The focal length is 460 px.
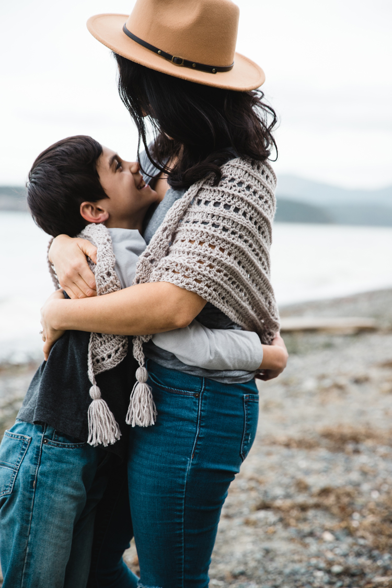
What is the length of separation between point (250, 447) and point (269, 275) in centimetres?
54

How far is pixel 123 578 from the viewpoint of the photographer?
65.9 inches

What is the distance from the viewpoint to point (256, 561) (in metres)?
2.53

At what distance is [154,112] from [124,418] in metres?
0.86

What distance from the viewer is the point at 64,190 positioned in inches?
54.1

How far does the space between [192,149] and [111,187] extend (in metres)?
0.29

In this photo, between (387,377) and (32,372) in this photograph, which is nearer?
(387,377)

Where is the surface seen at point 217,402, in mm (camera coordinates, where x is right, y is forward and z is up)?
(60, 1294, -304)

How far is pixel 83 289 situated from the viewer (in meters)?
1.29

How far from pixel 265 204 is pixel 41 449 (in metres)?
0.90

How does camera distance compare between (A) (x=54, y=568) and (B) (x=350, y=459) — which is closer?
(A) (x=54, y=568)

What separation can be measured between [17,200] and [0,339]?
7509 millimetres

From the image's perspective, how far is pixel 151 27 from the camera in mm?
1266

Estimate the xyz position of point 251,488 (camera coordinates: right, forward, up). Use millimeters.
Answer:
(392, 3270, -1386)

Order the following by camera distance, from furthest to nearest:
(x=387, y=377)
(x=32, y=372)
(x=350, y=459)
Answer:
(x=32, y=372) → (x=387, y=377) → (x=350, y=459)

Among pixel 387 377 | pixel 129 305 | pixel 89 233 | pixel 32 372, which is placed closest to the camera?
pixel 129 305

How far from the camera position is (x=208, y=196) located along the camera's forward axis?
4.05 ft

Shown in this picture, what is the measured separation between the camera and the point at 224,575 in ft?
8.01

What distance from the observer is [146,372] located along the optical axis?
4.17 feet

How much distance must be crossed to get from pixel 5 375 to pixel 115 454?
5591 mm

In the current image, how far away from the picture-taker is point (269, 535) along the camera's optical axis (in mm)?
2744

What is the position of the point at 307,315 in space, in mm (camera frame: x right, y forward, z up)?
(2747, 11375, -530)

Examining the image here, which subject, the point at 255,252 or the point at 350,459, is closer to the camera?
the point at 255,252
